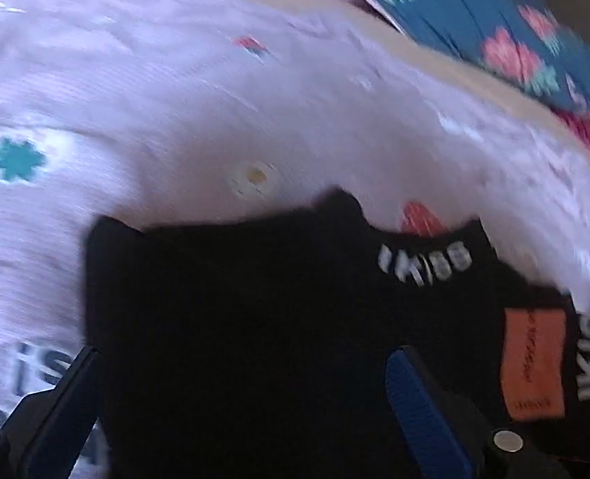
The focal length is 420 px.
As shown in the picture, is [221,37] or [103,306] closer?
[103,306]

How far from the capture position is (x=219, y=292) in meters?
0.20

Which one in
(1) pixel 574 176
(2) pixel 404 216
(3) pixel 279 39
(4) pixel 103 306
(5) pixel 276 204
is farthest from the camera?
(1) pixel 574 176

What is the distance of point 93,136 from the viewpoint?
243 mm

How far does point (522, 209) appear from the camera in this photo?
45.6 centimetres

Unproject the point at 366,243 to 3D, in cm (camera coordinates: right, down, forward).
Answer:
(4.7, 0.2, 27.6)

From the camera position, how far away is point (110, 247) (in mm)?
182

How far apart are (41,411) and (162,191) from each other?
188 mm

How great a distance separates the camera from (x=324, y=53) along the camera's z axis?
513 mm

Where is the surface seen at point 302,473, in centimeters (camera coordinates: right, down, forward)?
(0.6, 9.8, 15.8)

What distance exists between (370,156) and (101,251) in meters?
0.26

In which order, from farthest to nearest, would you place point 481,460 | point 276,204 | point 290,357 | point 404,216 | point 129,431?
point 404,216 > point 276,204 > point 290,357 > point 129,431 > point 481,460

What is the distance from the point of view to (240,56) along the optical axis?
391 millimetres

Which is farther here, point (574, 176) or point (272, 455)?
point (574, 176)

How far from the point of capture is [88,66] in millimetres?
294

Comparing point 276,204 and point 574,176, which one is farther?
point 574,176

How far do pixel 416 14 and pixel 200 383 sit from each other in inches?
37.09

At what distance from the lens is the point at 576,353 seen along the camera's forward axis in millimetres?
296

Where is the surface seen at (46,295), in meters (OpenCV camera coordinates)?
(-0.116, 0.026, 0.173)

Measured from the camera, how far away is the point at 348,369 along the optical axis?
20.4 cm

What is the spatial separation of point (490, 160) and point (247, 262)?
40.0 centimetres

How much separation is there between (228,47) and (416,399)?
39.3 cm

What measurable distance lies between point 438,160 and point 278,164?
216 millimetres
